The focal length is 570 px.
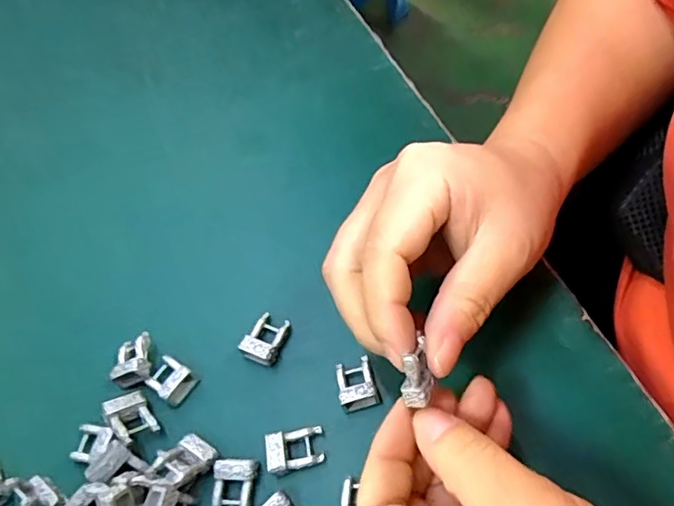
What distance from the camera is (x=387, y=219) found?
0.668ft

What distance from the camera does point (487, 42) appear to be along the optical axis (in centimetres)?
138.0

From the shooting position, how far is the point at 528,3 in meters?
1.400

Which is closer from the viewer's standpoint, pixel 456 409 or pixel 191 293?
pixel 456 409

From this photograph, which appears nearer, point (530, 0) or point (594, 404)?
point (594, 404)

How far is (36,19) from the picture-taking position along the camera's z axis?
45.0 centimetres

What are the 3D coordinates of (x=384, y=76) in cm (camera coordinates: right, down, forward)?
(3.1, -11.0, 35.7)

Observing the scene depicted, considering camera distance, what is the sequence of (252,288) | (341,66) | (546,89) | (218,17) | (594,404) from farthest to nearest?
(218,17) → (341,66) → (252,288) → (546,89) → (594,404)

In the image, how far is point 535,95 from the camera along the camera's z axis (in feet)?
0.889

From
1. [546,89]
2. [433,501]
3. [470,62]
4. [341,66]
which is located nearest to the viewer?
[433,501]

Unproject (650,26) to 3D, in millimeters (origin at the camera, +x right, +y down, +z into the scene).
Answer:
(157, -114, 268)

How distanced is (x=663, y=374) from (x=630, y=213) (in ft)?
0.315

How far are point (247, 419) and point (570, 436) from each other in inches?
5.69

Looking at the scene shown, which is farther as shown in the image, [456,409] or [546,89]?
[546,89]

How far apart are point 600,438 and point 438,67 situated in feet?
4.147

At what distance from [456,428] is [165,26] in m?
0.356

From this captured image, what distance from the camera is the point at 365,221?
217mm

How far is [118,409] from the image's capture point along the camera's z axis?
26.4 centimetres

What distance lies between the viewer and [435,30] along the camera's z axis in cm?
137.3

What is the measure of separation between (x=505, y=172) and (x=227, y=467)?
16.7 cm

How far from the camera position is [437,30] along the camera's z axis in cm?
137.4

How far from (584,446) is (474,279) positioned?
94 millimetres

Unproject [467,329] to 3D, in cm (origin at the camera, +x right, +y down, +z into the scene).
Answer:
(4.7, 2.8, 19.9)
